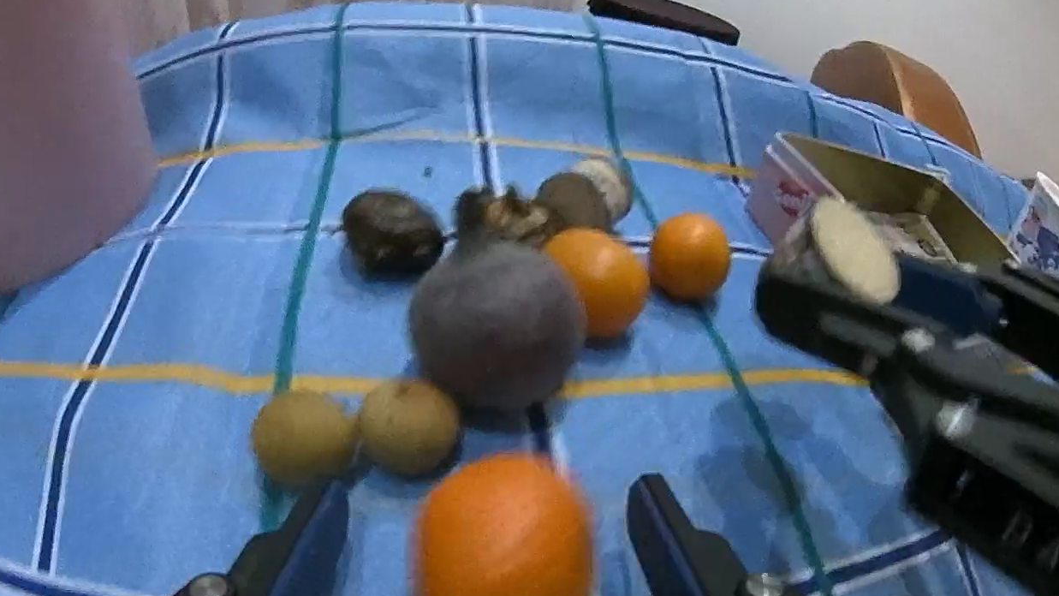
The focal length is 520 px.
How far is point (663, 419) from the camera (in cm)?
16.2
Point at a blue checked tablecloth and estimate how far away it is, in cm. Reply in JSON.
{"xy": [73, 450], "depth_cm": 12.6}
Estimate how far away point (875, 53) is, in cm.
101.4
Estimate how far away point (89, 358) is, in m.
0.151
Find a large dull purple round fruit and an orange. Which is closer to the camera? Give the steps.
Large dull purple round fruit: pixel (496, 335), depth ≈ 13.0 cm
Orange: pixel (505, 557), depth ≈ 9.0 cm
Depths: 9.0 < 13.0
Closer: orange
